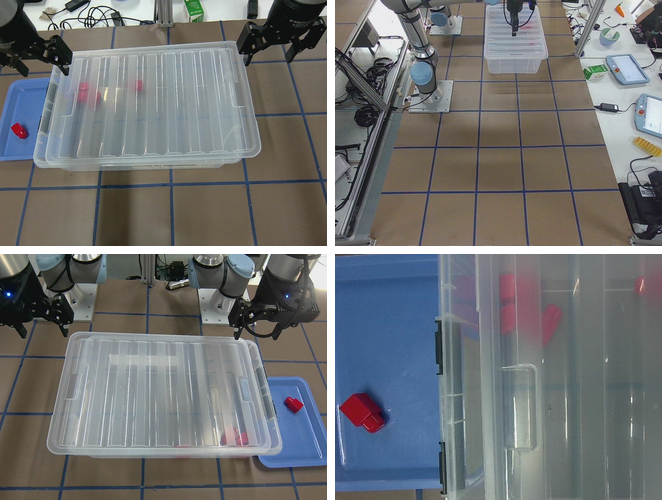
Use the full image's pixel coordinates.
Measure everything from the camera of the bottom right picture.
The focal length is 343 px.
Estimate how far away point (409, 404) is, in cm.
50.6
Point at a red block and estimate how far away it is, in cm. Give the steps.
Position in the image: (362, 411)
Edges: (349, 397), (380, 429)
Size in pixels = sqrt((380 - 349)^2 + (429 - 397)^2) = 45 px
Real size ≈ 6.0 cm
Depth = focal length * real size / size in pixels = 343 * 6.0 / 45 = 45.7 cm
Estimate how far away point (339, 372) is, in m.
0.504
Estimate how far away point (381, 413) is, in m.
0.508
